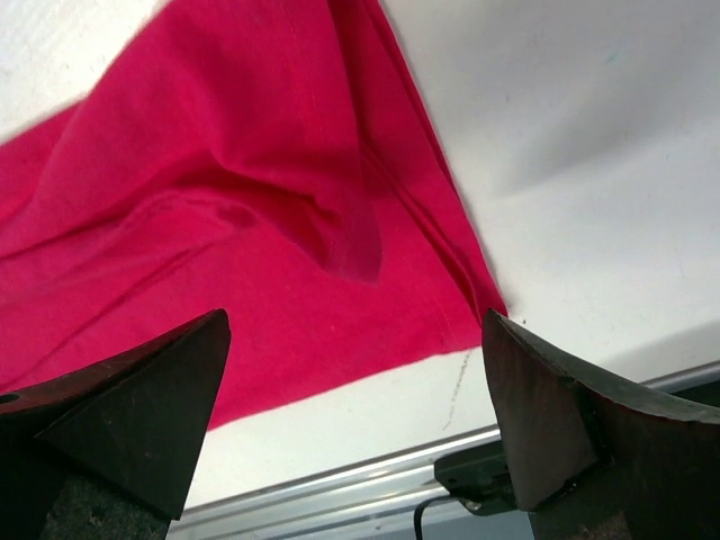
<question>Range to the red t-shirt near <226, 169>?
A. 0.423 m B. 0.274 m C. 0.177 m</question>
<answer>C</answer>
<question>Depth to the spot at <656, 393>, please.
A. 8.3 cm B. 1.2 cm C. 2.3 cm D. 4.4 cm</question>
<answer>A</answer>
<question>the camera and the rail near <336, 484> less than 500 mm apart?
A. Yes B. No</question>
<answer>A</answer>
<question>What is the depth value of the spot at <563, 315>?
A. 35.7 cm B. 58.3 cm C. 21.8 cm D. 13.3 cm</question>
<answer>C</answer>
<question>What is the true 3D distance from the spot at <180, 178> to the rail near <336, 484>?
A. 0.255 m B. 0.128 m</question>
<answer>A</answer>
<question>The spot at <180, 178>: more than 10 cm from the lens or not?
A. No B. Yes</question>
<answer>B</answer>
